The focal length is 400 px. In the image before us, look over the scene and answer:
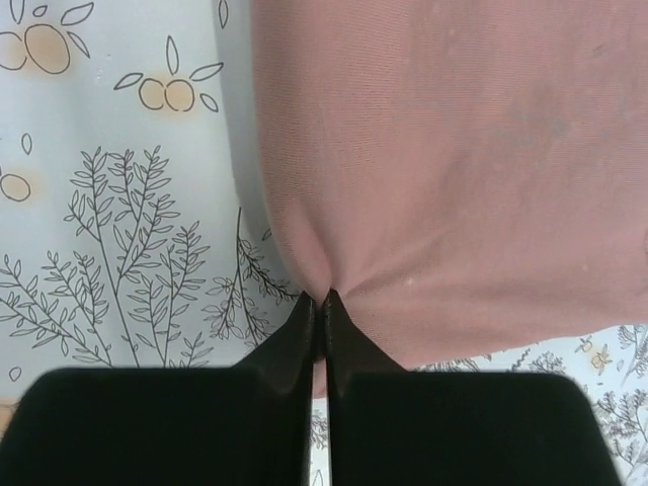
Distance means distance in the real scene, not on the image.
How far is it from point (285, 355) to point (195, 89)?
0.088m

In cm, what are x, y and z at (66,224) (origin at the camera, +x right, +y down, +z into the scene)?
(-8.5, -0.8, 12.9)

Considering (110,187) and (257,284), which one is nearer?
(110,187)

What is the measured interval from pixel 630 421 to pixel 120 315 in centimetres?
28.2

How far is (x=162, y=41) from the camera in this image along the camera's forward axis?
118mm

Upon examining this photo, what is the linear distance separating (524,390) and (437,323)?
14.0cm

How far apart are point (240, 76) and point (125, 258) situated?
73 millimetres

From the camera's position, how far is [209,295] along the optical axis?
0.149 m

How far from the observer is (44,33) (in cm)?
11.1

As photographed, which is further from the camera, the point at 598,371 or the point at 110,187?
the point at 598,371

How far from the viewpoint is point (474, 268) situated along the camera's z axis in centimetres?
16.2

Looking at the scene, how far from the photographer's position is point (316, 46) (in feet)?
0.394

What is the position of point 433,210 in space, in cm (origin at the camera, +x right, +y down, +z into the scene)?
(4.2, -1.4, 15.2)

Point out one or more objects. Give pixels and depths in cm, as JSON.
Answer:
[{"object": "pink t-shirt", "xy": [456, 152], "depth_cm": 14.7}]

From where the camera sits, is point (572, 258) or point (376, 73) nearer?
point (376, 73)

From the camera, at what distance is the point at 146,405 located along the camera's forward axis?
32mm

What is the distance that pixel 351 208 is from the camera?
0.462ft

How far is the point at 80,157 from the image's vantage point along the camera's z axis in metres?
0.124
